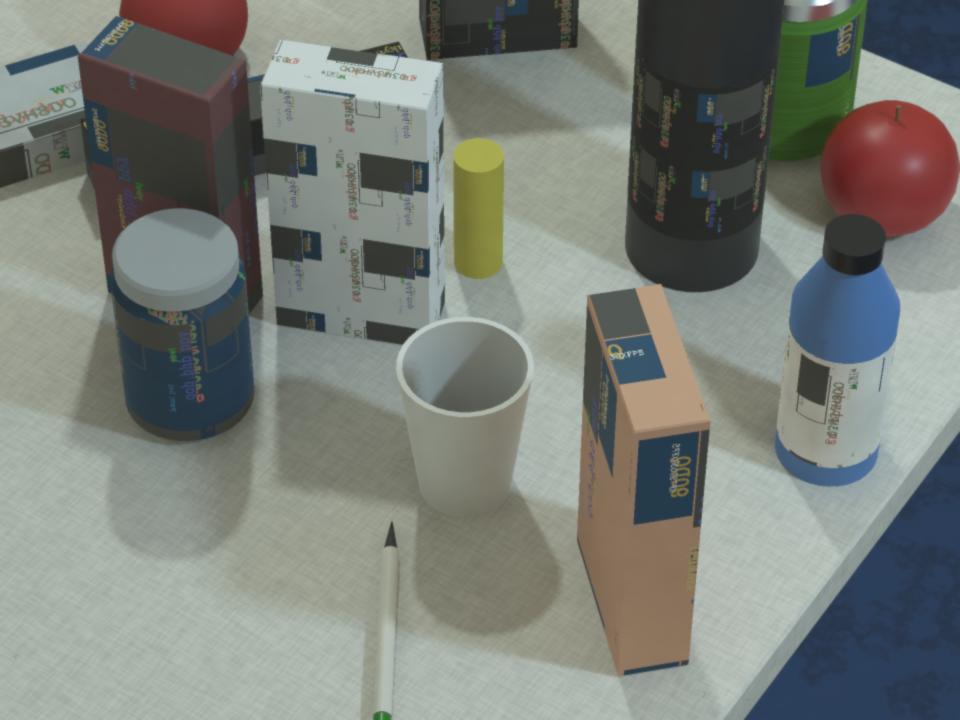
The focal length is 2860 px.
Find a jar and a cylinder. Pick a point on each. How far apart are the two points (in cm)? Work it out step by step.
Jar: pixel (182, 324), depth ≈ 144.6 cm
Cylinder: pixel (478, 208), depth ≈ 156.3 cm
Gap across the image ≈ 16.3 cm
Depth gap = 156.3 − 144.6 = 11.7 cm
Straight-line distance = √(gap across the image² + depth gap²) = √(16.3² + 11.7²) = 20.1 cm
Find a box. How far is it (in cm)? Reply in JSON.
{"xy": [641, 478], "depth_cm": 130.4}
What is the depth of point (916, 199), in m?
1.582
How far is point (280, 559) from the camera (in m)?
1.462
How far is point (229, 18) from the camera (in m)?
1.682
